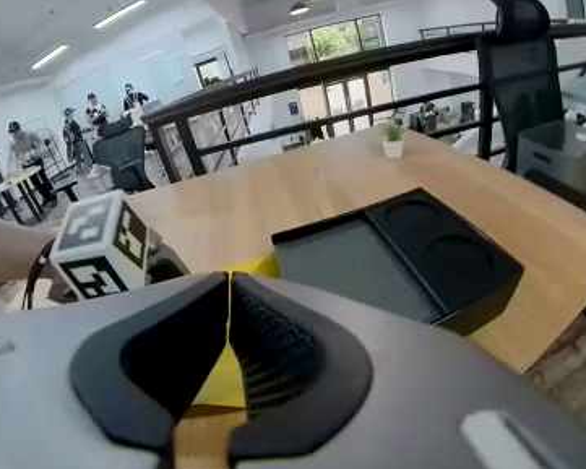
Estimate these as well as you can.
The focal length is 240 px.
I want to know how far pixel column 419, row 242 is from the camera. Give it in inches. Just the number. Answer: 12.4
I want to know how far pixel column 312, row 249 is from the camera. Give it in inches. Just the number. Answer: 14.4
I want to know how far pixel column 362, row 57 is from the camera. Give it in inches. Just the number. Answer: 31.0
I want to know how far pixel column 320, row 229 is from the camera. Give it in inches. Just the number. Answer: 15.2
I want to know how far pixel column 49, row 34 is from the camera. Give it in inches. Just the number. Answer: 101.3
